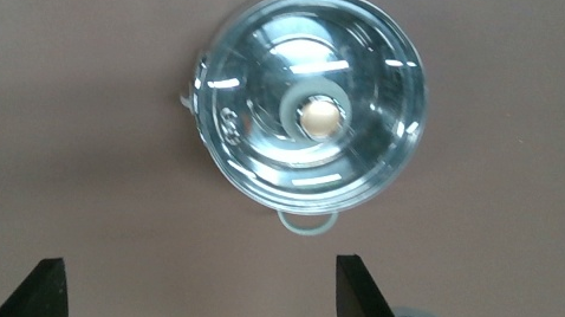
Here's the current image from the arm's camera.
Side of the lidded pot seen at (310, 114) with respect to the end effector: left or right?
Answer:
right
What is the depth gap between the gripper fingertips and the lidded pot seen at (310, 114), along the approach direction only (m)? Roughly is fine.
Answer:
roughly 0.27 metres
